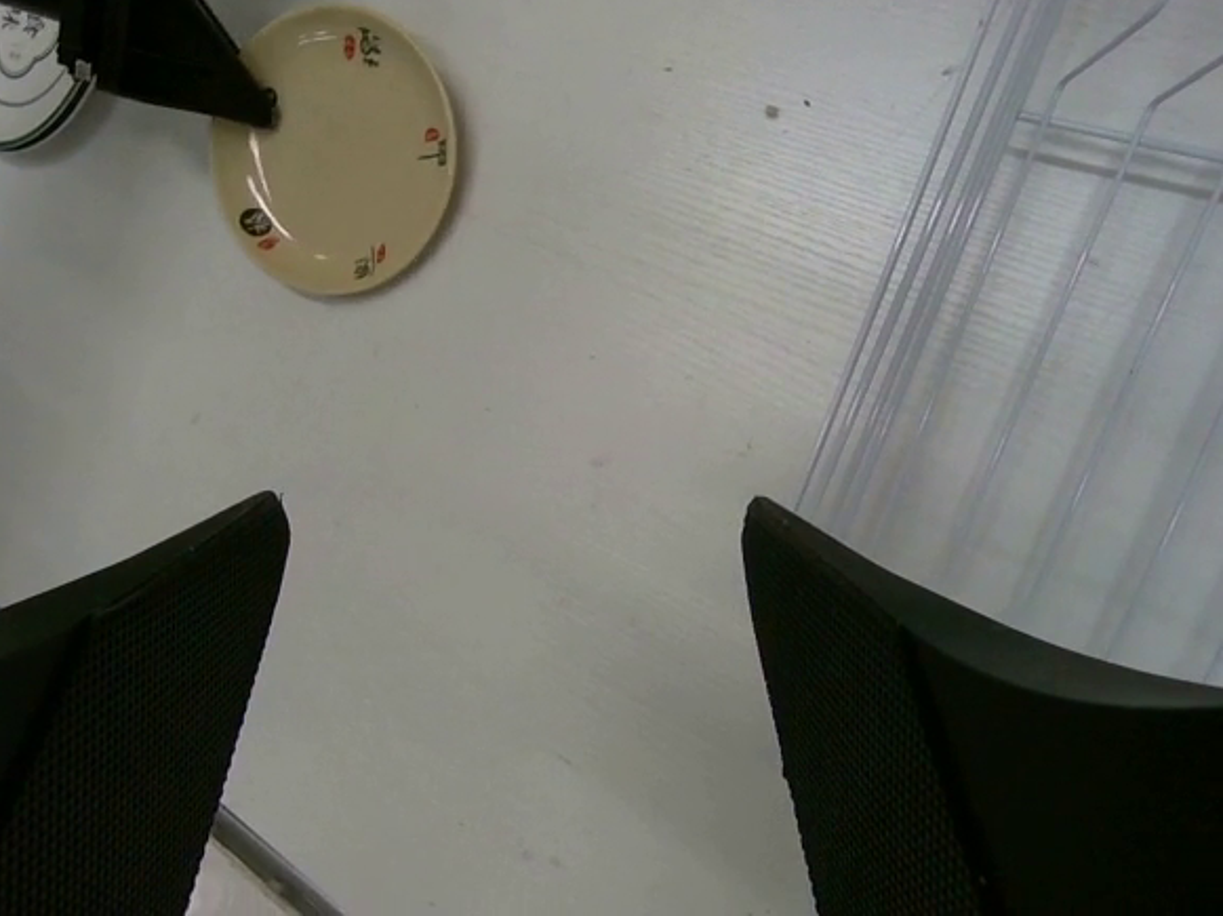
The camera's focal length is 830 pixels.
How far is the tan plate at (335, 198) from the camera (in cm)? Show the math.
True span ~ 15.5 cm
Opposite edges: (334, 7), (334, 293)
Span in the image = 293 - 7 = 286 px
Depth = focal length * true span / span in the image = 830 * 15.5 / 286 = 45.0 cm
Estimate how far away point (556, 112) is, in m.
0.414
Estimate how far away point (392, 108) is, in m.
0.449
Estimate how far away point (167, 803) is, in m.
0.103
